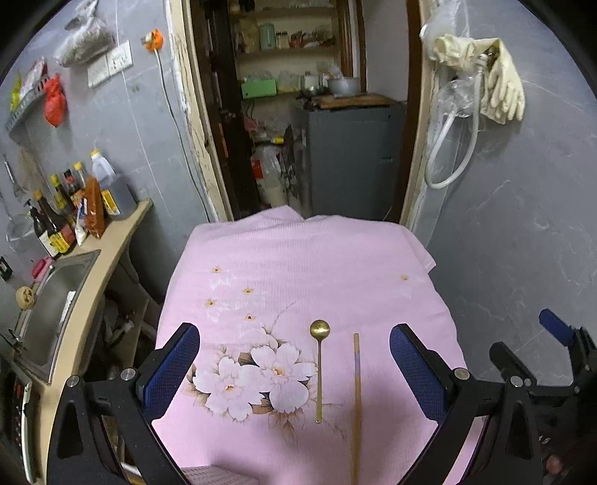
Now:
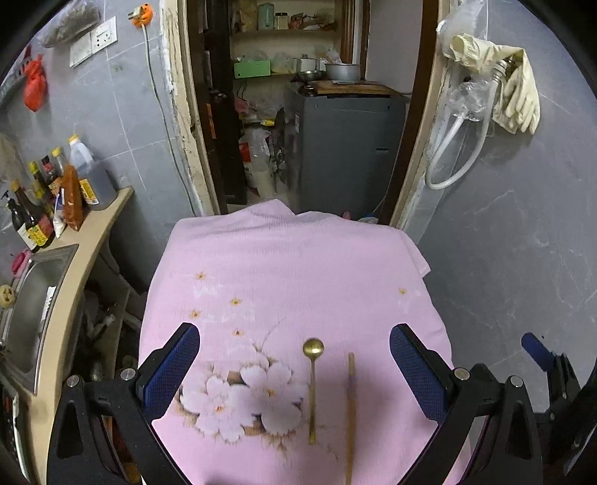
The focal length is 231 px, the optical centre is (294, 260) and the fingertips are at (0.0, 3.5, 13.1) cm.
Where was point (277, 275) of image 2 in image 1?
[285, 267]
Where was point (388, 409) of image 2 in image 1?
[393, 389]
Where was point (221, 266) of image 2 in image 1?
[235, 262]
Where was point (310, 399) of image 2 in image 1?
[317, 378]
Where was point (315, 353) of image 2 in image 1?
[321, 333]
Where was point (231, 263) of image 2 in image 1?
[244, 258]
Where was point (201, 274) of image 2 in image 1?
[216, 268]
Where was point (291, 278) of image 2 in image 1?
[299, 269]
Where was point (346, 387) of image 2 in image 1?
[351, 365]
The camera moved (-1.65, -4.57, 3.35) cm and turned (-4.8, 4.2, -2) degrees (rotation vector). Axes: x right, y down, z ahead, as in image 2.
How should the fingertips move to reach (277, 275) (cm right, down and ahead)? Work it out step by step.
In image 1: (285, 267)
Lens distortion: small
With the camera's turn undone = (285, 267) rotated by (4.8, -4.2, 2) degrees = (268, 247)
Disparity in y = 247 - 275 = -28 px
Pixels from centre = 247 - 260 = -13 px
Depth = (focal length * move down - pixels from centre * move ahead) / disparity = (231 * (-4.57) - (-13) * 3.35) / (-28) = (-1055.67 - (-43.55)) / (-28) = -1012.12 / (-28) = 36.1 cm
Right of the camera = (x - centre x) * depth / focal length = (277 - 294) * 36.1 / 231 = -2.7 cm
Down from the camera = (y - centre y) * depth / focal length = (275 - 260) * 36.1 / 231 = 2.3 cm
From the fingertips = (right, down, depth) - fingertips = (-2.7, 2.3, 36.1) - (0.0, 3.5, 13.1) = (-2.7, -1.2, 23.0) cm
Between the fingers? no
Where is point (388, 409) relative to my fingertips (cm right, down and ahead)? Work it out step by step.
In image 1: (393, 389)
Lens distortion: too large to triangulate
Depth ~ 24.0 cm
Right of the camera ~ 12.4 cm
Down from the camera ~ 19.7 cm
From the fingertips = (right, down, depth) - fingertips = (12.4, 19.7, 24.0) - (0.0, 3.5, 13.1) = (12.4, 16.2, 10.9) cm
Between the fingers? no
